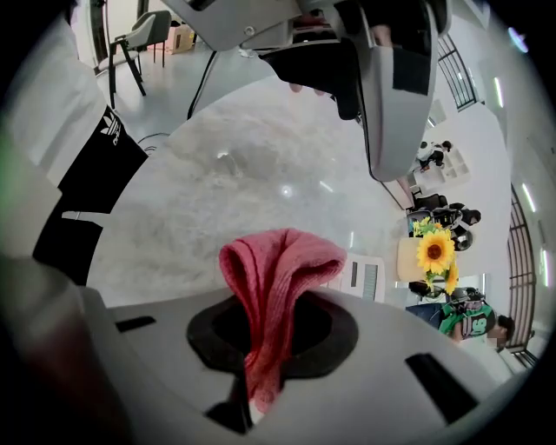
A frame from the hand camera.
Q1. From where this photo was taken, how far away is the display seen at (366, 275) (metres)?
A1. 0.139 metres

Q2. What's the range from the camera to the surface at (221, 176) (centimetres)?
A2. 12.3 centimetres

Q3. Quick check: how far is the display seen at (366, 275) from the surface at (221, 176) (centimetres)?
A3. 20.6 centimetres

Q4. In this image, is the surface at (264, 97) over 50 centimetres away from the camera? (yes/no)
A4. No

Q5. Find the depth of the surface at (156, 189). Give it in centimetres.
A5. 9.3 centimetres

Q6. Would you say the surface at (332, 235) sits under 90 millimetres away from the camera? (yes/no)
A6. No

